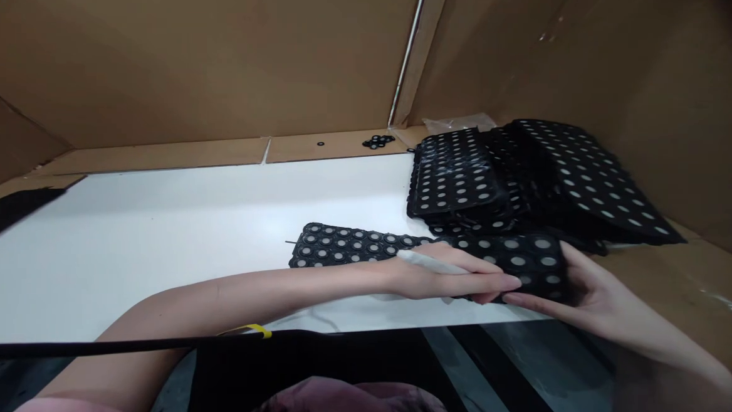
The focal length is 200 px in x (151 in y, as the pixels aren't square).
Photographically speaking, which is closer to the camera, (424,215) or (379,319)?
(379,319)

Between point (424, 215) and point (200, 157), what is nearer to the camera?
point (424, 215)

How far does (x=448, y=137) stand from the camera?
0.449 metres

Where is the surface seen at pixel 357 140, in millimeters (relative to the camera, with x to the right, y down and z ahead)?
(-23, -229, 514)

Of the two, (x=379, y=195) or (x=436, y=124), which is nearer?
(x=379, y=195)

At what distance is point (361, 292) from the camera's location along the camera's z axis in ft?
0.633

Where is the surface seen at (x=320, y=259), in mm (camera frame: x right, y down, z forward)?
(-62, 95, 262)

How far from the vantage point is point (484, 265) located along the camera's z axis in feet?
0.715

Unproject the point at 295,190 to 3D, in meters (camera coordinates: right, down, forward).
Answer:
(-0.129, -0.038, 0.341)

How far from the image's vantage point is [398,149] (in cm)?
49.4

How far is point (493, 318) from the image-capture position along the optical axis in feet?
0.802

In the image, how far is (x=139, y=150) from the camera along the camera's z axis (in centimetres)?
37.1

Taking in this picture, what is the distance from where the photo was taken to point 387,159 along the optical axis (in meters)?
0.447

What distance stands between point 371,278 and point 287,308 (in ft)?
0.285

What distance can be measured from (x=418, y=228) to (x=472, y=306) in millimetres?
127

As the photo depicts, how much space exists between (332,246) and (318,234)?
0.032m

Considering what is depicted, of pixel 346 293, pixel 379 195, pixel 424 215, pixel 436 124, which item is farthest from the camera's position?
pixel 436 124

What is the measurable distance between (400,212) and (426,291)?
0.558ft

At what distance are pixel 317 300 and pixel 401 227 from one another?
0.183 metres

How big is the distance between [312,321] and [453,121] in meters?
0.647

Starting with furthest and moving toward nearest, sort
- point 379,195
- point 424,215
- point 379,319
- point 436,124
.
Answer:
point 436,124 → point 379,195 → point 424,215 → point 379,319

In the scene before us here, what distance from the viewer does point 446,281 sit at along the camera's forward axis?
198mm

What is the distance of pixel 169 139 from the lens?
0.401 m
